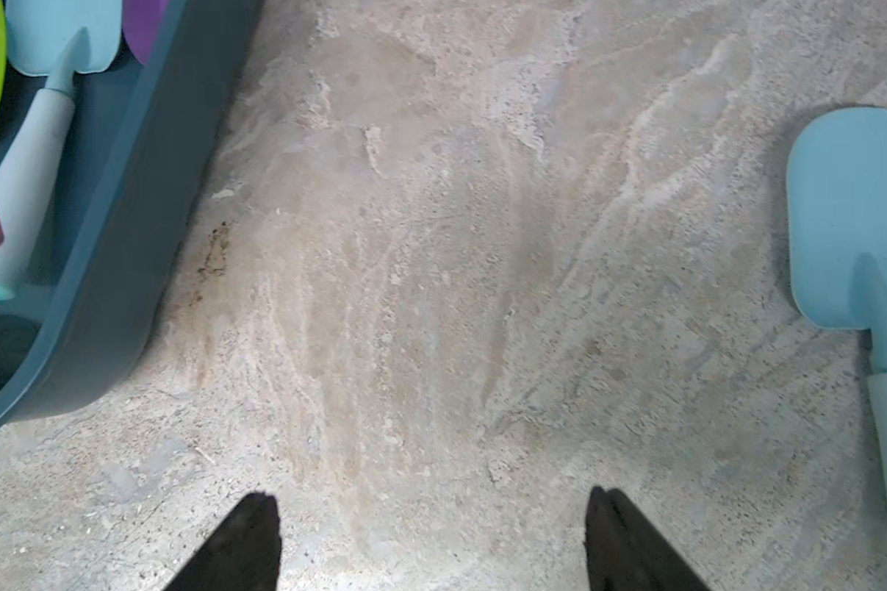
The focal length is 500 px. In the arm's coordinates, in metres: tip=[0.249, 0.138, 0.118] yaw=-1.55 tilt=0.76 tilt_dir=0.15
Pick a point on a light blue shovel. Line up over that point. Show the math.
Light blue shovel: pixel (886, 180)
Going straight down, the gripper lands at: (454, 452)
Gap right in the image ≈ 0.177 m
Gap up in the image ≈ 0.100 m
Image right, in the arm's axes = (cos(yaw), sin(yaw)) = (cos(-1.55), sin(-1.55)) = (0.021, -1.000)
Image up, in the arm's axes = (-sin(yaw), cos(yaw)) = (1.000, 0.021)
Move = gap right × image right + gap up × image up = 0.177 × (0.021, -1.000) + 0.100 × (1.000, 0.021) = (0.104, -0.175) m
Goal = tip + move = (0.249, 0.138) + (0.104, -0.175) = (0.353, -0.037) m
Length of the move = √(0.104² + (-0.175)²) = 0.204 m
Lined up before moving (within 0.02 m)? 0.204 ≥ 0.02, so no
